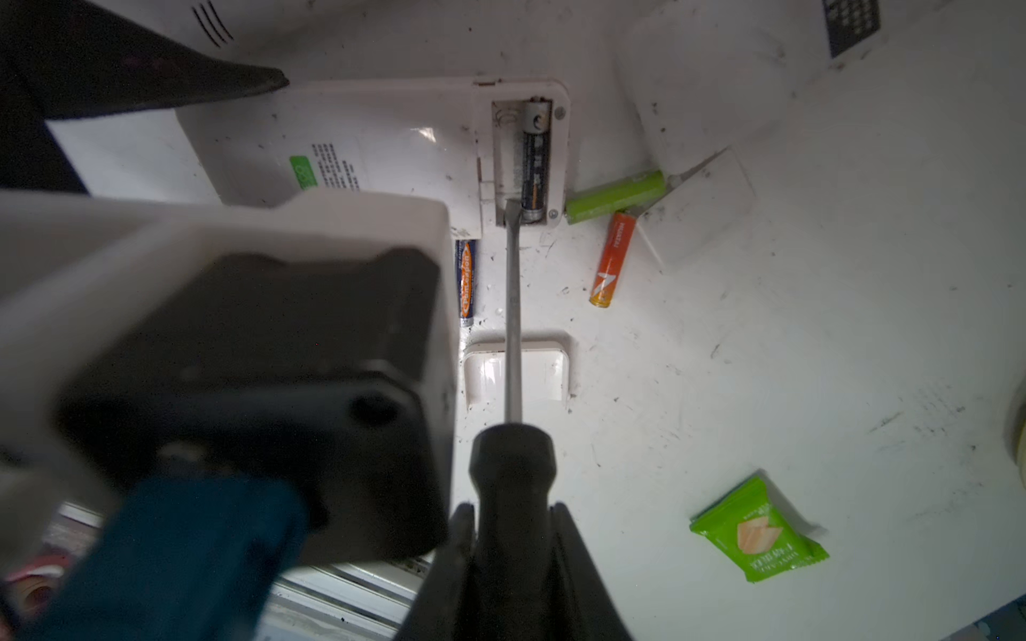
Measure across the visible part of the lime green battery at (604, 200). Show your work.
True size ≈ 4.4 cm
Edges: (564, 213), (665, 181)
Apparent size = √((665 - 564)² + (213 - 181)²) = 106 px
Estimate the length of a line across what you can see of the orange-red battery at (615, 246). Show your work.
True size ≈ 4.2 cm
Edges: (596, 306), (626, 213)
Apparent size = √((626 - 596)² + (306 - 213)²) = 98 px
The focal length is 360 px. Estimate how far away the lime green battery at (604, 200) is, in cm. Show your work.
Distance = focal length × true size / apparent size = 360 × 4.4 / 106 = 14.9 cm
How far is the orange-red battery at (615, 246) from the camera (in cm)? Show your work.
Distance = focal length × true size / apparent size = 360 × 4.2 / 98 = 15.4 cm
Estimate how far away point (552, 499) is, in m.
0.235
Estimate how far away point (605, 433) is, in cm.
21.5
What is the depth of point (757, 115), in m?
0.136
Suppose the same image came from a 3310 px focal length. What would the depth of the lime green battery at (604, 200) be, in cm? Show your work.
Distance = focal length × true size / apparent size = 3310 × 4.4 / 106 = 137.4 cm
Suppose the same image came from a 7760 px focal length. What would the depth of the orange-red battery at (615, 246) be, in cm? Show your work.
Distance = focal length × true size / apparent size = 7760 × 4.2 / 98 = 332.6 cm
